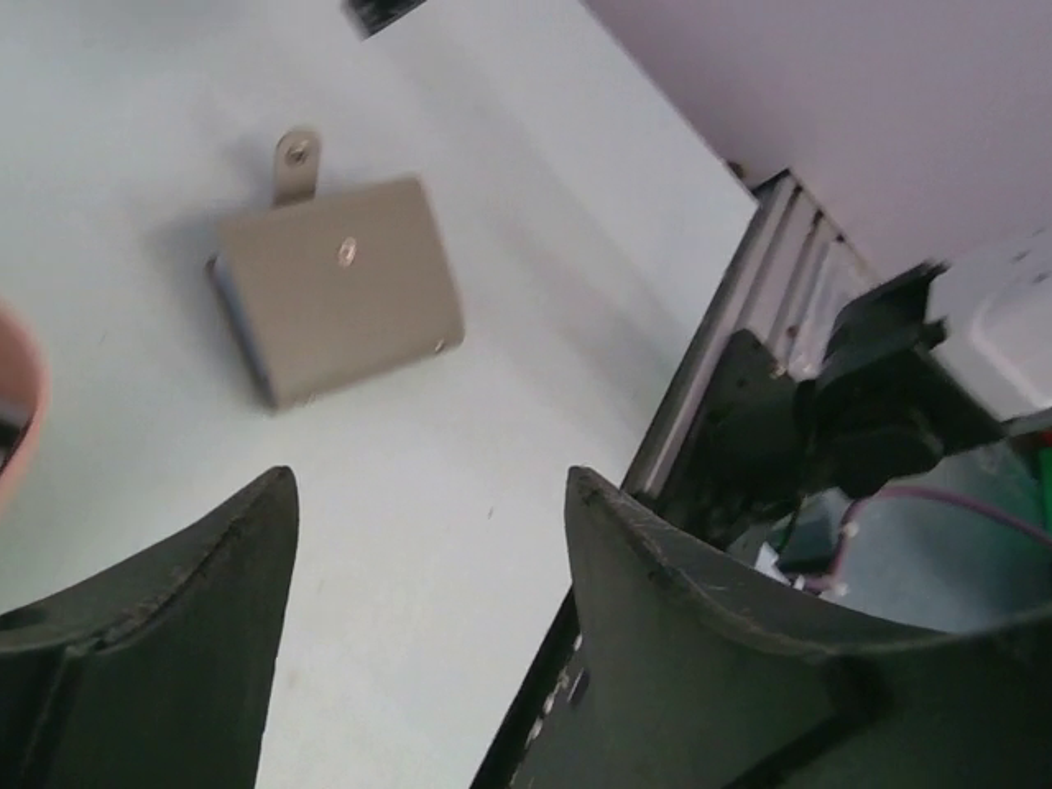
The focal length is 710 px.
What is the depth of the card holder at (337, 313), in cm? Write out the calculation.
Real size ≈ 10.9 cm
Edges: (281, 139), (369, 377)
Size in the image = √((369 - 281)² + (377 - 139)²) = 254 px
Depth = focal length × real size / size in the image = 710 × 10.9 / 254 = 30.5 cm
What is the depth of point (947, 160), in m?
0.552
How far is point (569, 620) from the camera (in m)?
0.338
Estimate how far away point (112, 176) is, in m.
0.295
